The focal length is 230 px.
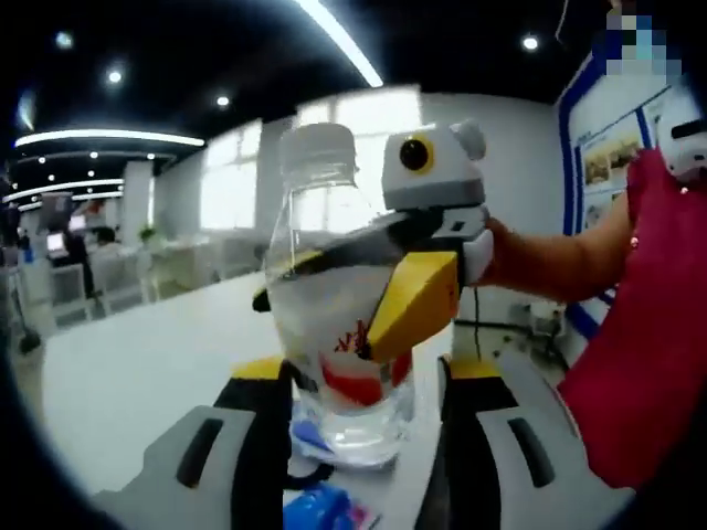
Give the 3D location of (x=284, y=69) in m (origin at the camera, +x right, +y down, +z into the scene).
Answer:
(-0.982, -2.388, 2.092)

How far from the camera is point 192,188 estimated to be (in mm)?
3780

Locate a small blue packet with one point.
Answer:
(320, 510)

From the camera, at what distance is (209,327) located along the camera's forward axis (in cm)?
66.0

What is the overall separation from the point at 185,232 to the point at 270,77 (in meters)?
3.637

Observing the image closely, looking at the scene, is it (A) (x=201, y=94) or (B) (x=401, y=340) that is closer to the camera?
(B) (x=401, y=340)

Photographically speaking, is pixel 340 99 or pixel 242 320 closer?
pixel 242 320

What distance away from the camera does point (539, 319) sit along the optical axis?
1.412m

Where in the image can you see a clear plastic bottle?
(335, 331)

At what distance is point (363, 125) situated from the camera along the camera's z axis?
2467 mm

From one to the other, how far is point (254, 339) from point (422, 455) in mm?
566

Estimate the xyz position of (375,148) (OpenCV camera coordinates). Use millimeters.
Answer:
(139, -1264, 2463)

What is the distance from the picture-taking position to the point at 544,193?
1.793 meters

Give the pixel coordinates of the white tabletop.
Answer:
[144,364]

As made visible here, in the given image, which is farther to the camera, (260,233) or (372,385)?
(260,233)

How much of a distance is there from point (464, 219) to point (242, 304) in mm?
975

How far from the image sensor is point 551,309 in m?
1.390

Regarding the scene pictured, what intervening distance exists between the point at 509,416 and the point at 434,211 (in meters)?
0.144

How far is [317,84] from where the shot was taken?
2.549 meters

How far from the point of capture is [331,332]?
77mm
